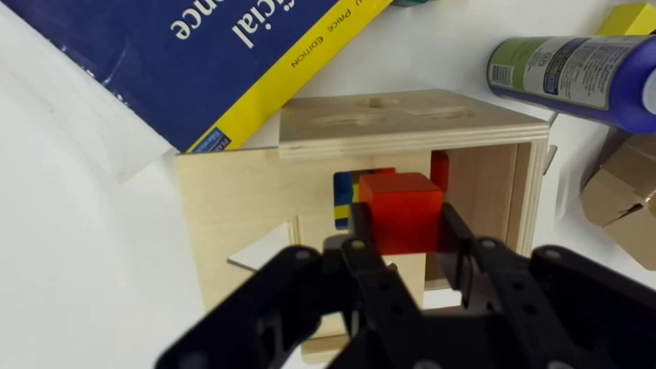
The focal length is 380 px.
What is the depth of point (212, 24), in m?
0.24
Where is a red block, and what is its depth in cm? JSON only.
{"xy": [402, 195], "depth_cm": 15.4}
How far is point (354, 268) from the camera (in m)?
0.11
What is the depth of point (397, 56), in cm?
31.0
